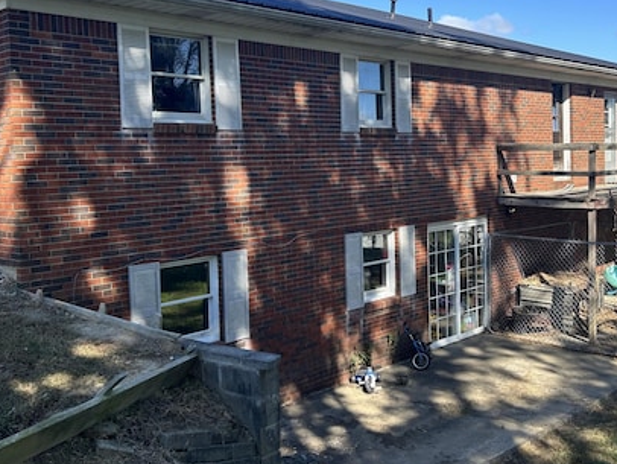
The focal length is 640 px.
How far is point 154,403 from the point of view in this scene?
16.5ft

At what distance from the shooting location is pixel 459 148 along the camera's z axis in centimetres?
1213

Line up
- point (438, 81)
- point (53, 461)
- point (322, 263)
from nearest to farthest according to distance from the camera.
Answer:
point (53, 461) < point (322, 263) < point (438, 81)

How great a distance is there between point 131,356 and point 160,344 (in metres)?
0.32

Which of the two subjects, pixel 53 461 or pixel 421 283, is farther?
pixel 421 283

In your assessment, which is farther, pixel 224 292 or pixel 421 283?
pixel 421 283

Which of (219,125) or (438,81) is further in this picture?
(438,81)

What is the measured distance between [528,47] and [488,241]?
21.7 feet

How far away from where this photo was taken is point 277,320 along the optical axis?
929 cm

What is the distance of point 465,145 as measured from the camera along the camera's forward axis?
12.3 metres

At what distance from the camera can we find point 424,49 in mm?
10989

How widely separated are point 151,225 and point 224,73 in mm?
2216

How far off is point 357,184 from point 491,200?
3918 mm

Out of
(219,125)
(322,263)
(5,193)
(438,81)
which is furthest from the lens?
(438,81)

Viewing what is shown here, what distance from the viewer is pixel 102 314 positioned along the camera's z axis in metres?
6.57

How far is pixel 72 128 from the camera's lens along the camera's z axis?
7.06m

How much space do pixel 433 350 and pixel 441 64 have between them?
525 centimetres

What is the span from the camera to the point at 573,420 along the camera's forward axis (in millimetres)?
8452

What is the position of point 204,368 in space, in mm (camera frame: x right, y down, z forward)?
(-849, 1114, 5396)

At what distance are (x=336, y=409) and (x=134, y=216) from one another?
13.0 ft

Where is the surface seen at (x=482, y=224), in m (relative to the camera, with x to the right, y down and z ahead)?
(3.49, -0.16, 12.83)

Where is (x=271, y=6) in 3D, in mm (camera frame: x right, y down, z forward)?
(-481, -2911, 8205)

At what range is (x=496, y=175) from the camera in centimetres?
1306
